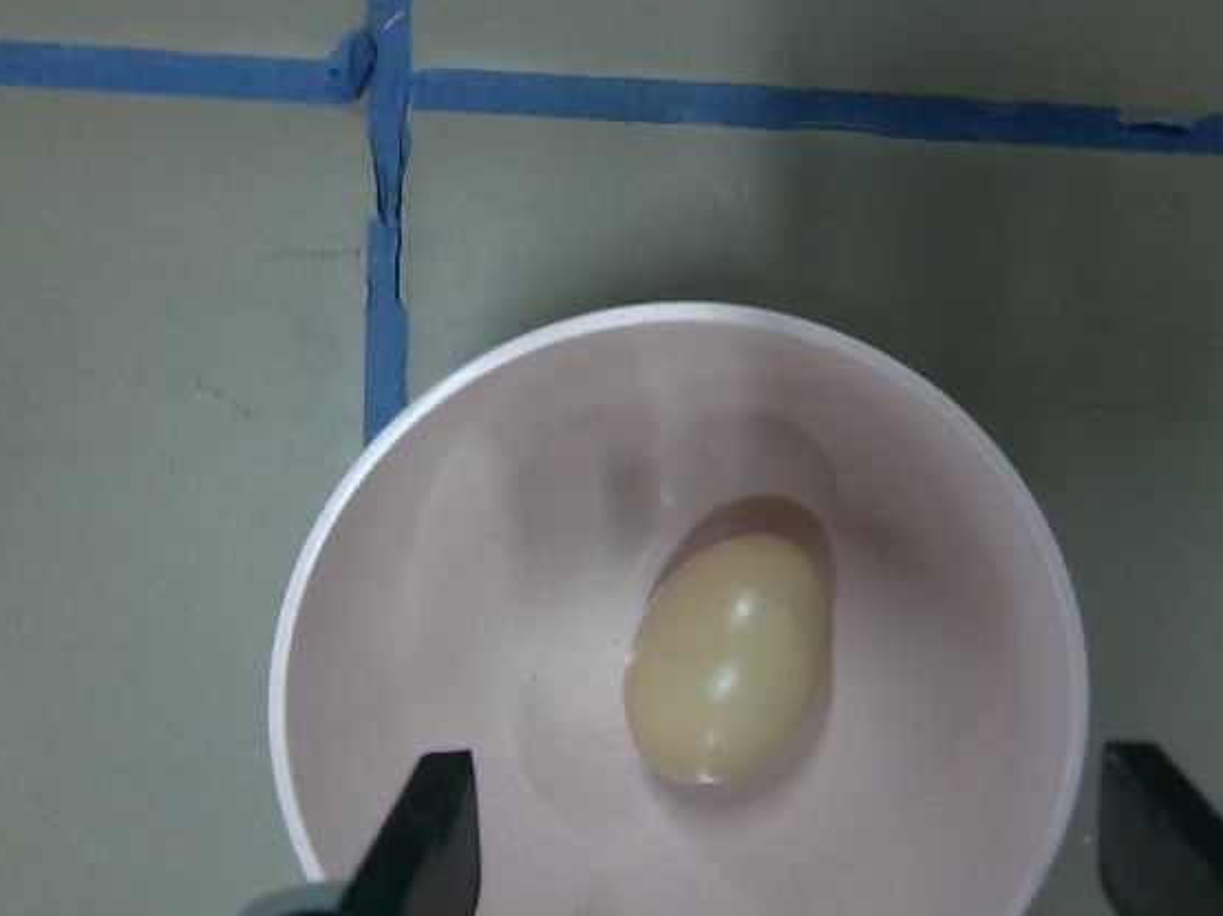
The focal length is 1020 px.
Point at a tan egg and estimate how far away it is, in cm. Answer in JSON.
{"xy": [727, 674], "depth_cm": 22.0}
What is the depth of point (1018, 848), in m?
0.194
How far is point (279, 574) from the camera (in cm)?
25.1
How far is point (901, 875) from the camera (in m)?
0.211
